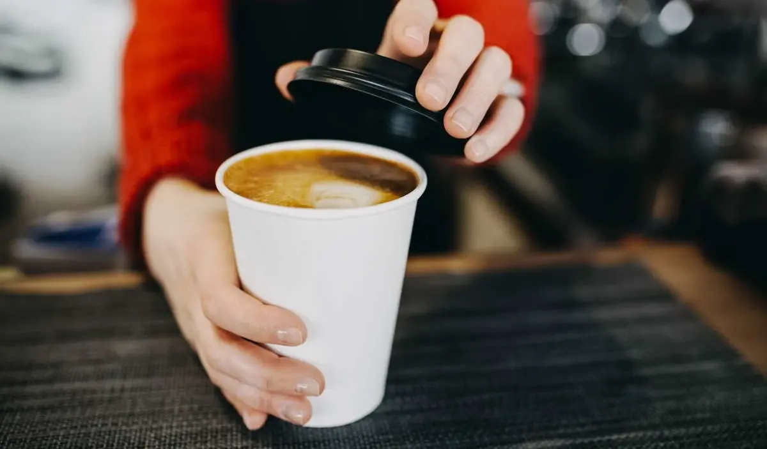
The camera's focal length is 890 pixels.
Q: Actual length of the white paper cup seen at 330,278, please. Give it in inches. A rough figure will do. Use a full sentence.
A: The longest measurement of the white paper cup seen at 330,278 is around 5 inches.
